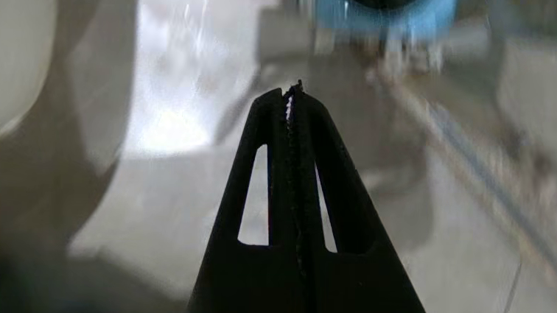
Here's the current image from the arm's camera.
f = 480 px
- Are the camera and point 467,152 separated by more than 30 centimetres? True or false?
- True.
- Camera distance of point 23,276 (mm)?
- 575 millimetres.
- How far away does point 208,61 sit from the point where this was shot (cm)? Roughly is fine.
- 49 centimetres.
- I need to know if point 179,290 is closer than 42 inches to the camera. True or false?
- True.
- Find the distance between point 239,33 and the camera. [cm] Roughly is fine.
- 48 centimetres.
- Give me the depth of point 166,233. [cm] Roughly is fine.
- 57 centimetres.
